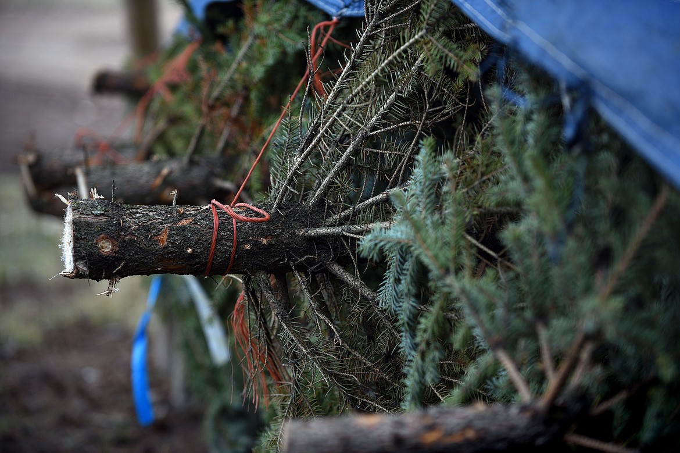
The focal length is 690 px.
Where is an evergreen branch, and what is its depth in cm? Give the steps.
Pixel: (340, 107)
Opposite edges: (272, 208), (423, 30)
Apparent size = sqrt((423 - 272)^2 + (208 - 30)^2) = 233 px
True size: about 25.0 cm
Distance from the camera = focal length * true size / apparent size = 690 * 25.0 / 233 = 74.0 cm
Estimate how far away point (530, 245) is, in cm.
55.3
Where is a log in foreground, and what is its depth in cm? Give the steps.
Pixel: (186, 240)
Opposite edges: (62, 240), (345, 246)
Apparent size = sqrt((345 - 62)^2 + (246 - 240)^2) = 283 px
True size: about 29.4 cm
Distance from the camera = focal length * true size / apparent size = 690 * 29.4 / 283 = 71.7 cm
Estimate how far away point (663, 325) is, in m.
0.515
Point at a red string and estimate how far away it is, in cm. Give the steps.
Pixel: (267, 144)
Opposite edges: (205, 275), (334, 17)
Apparent size = sqrt((334 - 205)^2 + (275 - 17)^2) = 288 px
True size: about 33.8 cm
Distance from the camera = focal length * true size / apparent size = 690 * 33.8 / 288 = 81.0 cm
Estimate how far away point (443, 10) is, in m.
0.691
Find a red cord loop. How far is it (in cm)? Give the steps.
Pixel: (233, 220)
Opposite edges: (203, 274), (246, 203)
Apparent size = sqrt((246 - 203)^2 + (274 - 203)^2) = 83 px
True size: about 8.8 cm
Distance from the camera = focal length * true size / apparent size = 690 * 8.8 / 83 = 73.2 cm
